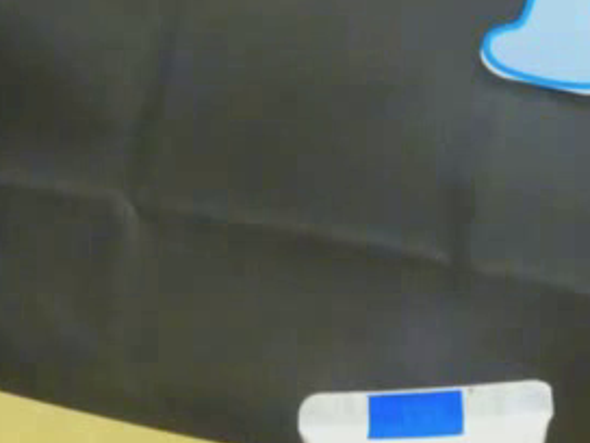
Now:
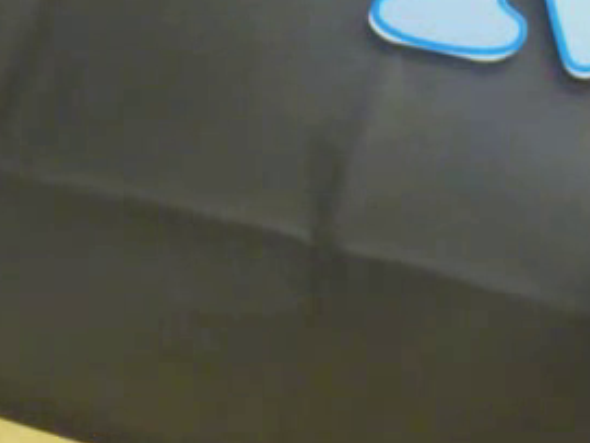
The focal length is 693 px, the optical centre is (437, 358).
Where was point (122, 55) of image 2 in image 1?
[250, 97]
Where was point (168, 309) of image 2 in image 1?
[324, 327]
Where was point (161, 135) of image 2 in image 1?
[301, 173]
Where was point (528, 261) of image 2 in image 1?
out of view
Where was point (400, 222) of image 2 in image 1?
[527, 245]
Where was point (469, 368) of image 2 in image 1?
out of view
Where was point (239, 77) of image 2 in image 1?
[367, 116]
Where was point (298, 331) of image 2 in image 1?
[443, 342]
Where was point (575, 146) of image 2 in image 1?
out of view
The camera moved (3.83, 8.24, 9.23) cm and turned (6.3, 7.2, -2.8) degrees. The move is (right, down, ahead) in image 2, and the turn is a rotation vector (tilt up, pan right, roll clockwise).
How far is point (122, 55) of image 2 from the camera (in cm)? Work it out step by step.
Same point in image 1: (250, 97)
Lens distortion: too large to triangulate
Depth ≈ 53.7 cm
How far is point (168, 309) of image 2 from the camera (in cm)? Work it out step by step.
Same point in image 1: (324, 327)
Lens distortion: too large to triangulate
Depth ≈ 58.2 cm
